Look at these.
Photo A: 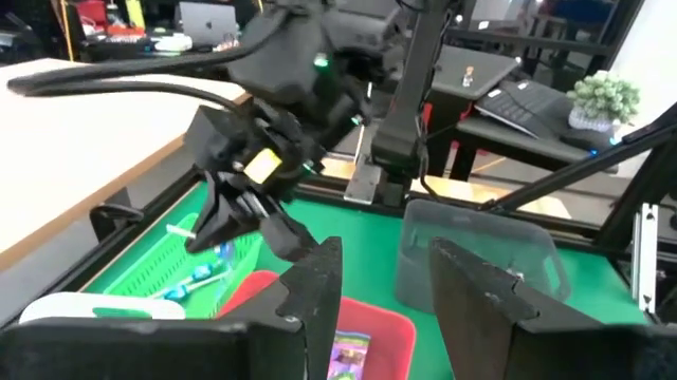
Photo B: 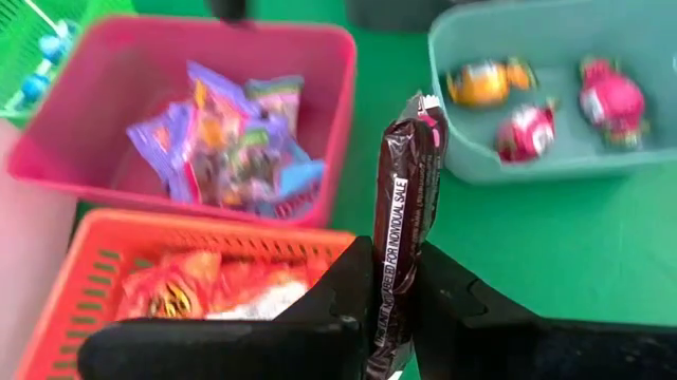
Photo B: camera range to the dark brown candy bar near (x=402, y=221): 0.080 meters
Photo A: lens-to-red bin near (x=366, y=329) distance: 0.362 meters
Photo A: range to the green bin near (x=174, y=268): 0.435 meters
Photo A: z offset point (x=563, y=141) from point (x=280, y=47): 0.572 meters
